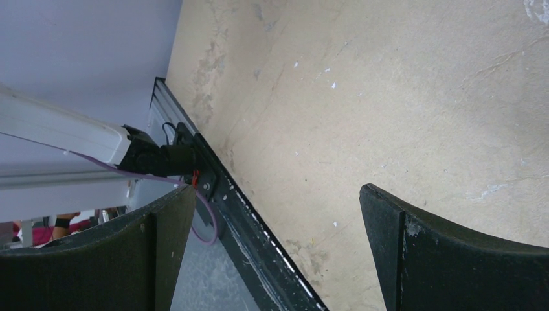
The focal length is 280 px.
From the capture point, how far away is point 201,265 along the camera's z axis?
0.586 metres

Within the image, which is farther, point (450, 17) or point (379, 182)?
point (379, 182)

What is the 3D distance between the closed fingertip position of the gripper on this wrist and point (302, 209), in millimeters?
234

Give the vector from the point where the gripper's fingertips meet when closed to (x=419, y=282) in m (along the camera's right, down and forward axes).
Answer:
(0.046, 0.023, -0.062)

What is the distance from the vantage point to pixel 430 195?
0.840 feet

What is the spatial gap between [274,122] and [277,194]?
0.345ft

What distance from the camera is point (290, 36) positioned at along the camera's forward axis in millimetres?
379

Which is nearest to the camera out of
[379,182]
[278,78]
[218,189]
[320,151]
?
[379,182]

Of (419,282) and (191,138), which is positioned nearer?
(419,282)

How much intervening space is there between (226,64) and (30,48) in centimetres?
41.1

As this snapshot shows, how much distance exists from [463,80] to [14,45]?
750mm

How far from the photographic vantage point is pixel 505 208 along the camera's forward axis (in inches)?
8.46

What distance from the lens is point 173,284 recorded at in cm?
12.0

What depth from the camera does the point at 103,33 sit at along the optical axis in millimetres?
606

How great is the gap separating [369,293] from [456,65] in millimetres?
244

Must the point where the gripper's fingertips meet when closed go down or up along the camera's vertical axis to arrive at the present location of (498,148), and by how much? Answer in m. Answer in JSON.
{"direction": "up", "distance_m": 0.024}

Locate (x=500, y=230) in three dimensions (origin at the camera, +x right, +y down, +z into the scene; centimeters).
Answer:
(17.4, 5.7, 21.8)

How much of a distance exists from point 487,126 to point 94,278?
0.268m

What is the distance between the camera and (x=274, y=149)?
0.412 meters

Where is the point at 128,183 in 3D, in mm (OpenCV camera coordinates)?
(-555, 90, 1022)

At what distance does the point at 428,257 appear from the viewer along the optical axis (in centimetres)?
8.2

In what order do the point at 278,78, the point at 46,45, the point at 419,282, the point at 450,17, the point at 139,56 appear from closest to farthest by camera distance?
the point at 419,282 < the point at 450,17 < the point at 278,78 < the point at 46,45 < the point at 139,56

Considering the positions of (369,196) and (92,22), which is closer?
(369,196)

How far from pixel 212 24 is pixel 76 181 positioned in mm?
566

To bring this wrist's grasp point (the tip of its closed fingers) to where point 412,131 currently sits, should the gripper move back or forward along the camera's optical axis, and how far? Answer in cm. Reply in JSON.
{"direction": "forward", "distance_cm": 11.6}

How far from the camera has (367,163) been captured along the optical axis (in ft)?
0.991

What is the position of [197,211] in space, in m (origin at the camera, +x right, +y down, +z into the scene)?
(-0.171, 0.110, 0.586)
